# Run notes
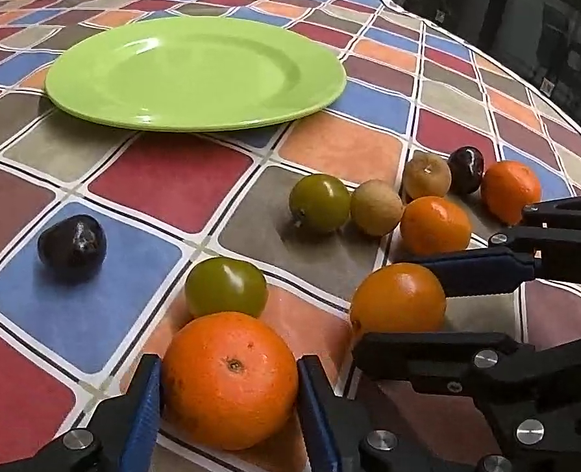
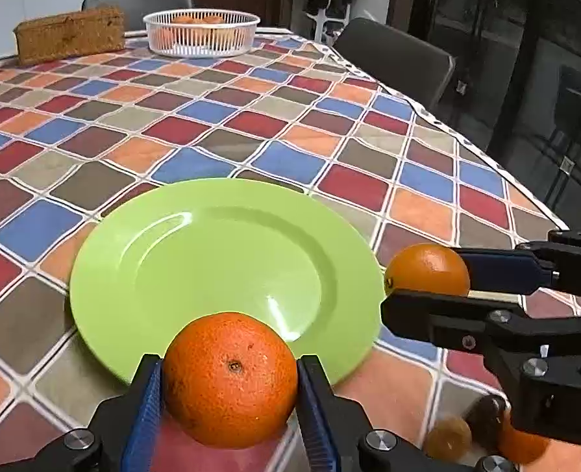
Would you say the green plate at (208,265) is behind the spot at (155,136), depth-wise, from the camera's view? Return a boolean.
False
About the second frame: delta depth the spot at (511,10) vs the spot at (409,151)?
Around 70.1 cm.
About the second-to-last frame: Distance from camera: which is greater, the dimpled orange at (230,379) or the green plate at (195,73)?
The green plate.
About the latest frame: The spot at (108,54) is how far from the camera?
Around 74.9 cm.
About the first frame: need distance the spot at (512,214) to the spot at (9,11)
Around 70.6 cm.
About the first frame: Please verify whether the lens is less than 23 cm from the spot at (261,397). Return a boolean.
True
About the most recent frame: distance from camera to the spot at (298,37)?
Around 102.8 cm.
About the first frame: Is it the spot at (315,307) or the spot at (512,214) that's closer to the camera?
The spot at (315,307).
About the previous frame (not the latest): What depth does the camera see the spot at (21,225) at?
Around 15.8 cm.
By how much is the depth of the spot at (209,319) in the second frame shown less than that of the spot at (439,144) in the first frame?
15.9 cm.
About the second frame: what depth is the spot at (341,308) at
Around 26.5 cm.
